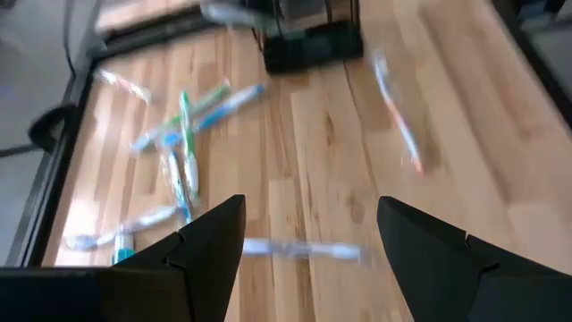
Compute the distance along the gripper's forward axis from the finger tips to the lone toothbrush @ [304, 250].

approx. 19.2 cm

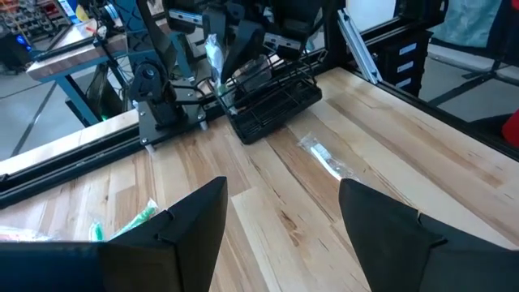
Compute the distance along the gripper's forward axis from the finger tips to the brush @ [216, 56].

approx. 22.1 cm

